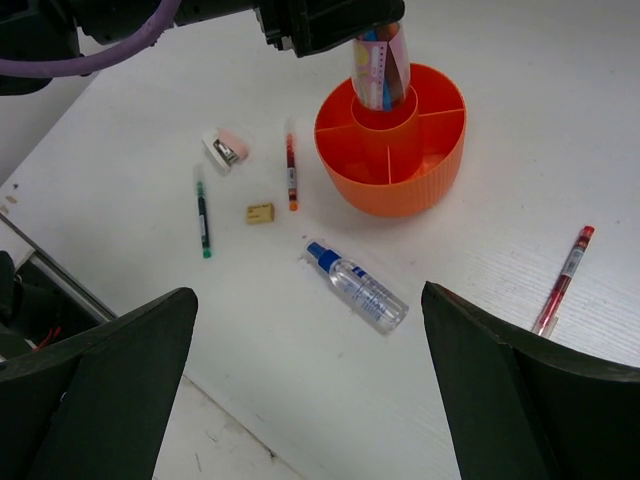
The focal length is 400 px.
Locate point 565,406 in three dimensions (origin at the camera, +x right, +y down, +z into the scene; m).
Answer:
(0.038, 0.026, 0.061)

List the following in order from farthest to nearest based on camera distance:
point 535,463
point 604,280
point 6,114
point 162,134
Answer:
point 6,114 > point 162,134 > point 604,280 > point 535,463

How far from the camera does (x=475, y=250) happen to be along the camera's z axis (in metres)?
0.41

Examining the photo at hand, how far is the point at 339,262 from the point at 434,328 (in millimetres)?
284

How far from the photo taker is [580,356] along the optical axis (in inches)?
3.15

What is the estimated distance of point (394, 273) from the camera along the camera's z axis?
423 mm

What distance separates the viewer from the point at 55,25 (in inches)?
8.63

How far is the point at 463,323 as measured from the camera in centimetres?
10.5

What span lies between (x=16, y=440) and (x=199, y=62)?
67.6cm

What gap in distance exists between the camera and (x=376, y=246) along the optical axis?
44.0cm

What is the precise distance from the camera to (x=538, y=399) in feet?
0.23

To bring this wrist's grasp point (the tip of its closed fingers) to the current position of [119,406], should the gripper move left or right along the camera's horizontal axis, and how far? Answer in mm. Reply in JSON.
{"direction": "left", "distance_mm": 43}

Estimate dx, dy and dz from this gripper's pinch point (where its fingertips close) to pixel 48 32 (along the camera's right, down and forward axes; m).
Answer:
(-0.148, -0.137, 0.069)

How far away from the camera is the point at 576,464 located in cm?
6.3

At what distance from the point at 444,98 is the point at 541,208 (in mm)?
152

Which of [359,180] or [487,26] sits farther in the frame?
[487,26]

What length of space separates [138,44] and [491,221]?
35.7 centimetres

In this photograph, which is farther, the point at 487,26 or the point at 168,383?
the point at 487,26

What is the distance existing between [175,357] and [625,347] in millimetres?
384

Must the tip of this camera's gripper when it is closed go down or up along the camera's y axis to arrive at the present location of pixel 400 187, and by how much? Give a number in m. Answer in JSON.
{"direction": "up", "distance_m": 0.069}

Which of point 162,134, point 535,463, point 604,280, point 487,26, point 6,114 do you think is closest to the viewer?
point 535,463

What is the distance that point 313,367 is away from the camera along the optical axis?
0.41 metres

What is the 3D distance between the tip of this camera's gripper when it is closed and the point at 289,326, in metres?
0.29

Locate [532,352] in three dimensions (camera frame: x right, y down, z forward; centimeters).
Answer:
(4.3, 2.3, 8.1)

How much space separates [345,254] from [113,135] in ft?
1.45

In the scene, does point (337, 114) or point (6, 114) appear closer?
point (337, 114)

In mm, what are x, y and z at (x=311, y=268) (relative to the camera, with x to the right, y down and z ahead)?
(-12, 29, 450)
